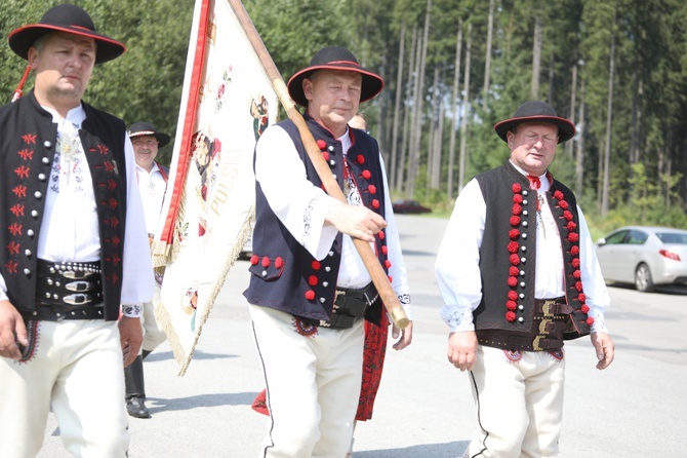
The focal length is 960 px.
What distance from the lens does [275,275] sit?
4.46 metres

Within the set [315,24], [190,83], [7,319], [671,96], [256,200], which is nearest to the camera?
[7,319]

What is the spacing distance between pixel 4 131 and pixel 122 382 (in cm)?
110

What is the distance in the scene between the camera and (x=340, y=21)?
29109 millimetres

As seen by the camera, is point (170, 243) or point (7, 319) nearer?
point (7, 319)

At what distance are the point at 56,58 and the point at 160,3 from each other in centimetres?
1741

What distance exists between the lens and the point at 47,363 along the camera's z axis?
3.75m

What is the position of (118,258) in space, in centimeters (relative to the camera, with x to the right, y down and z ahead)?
(-93, 12, 395)

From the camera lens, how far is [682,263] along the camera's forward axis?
20266 millimetres

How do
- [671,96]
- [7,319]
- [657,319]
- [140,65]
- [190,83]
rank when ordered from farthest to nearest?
[671,96] > [140,65] > [657,319] > [190,83] > [7,319]

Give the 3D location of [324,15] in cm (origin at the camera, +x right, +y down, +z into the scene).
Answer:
(-56, -629, 2833)

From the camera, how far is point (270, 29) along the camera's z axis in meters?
26.5

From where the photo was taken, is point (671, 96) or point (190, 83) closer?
point (190, 83)

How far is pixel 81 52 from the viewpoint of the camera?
3.98 metres

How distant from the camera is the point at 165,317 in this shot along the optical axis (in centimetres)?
625

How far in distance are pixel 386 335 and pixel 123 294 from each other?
1574 mm

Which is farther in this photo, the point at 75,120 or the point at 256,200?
the point at 256,200

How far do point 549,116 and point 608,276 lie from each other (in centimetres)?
1782

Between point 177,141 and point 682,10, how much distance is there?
5881 centimetres

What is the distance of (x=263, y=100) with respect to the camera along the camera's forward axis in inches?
226

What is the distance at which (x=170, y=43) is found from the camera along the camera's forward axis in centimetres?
2084

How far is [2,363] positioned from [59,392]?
0.25m

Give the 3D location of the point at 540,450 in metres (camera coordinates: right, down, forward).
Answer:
(1.03, 1.15, 4.99)
